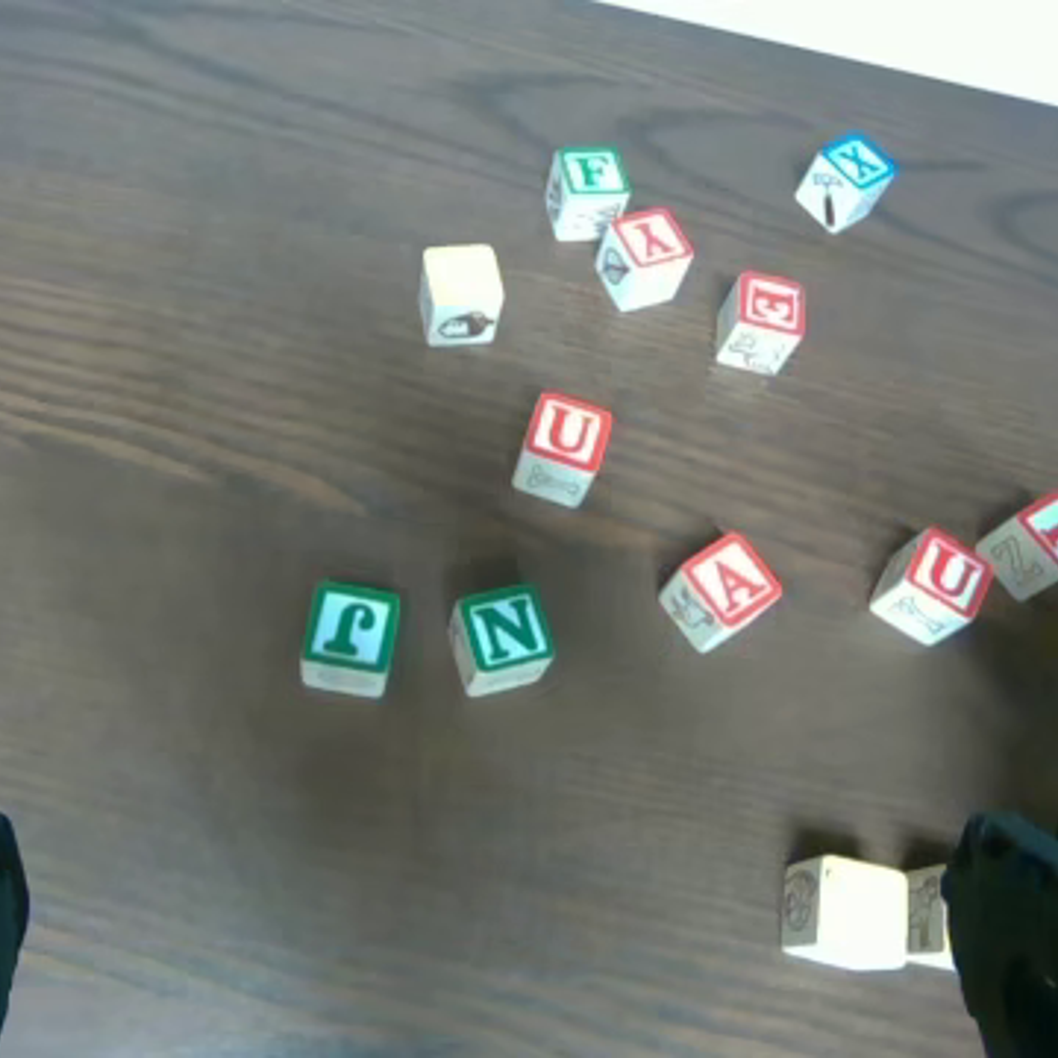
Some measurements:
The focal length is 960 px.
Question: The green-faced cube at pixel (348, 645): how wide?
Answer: 2.9cm

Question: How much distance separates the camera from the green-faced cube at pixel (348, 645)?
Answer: 32.6cm

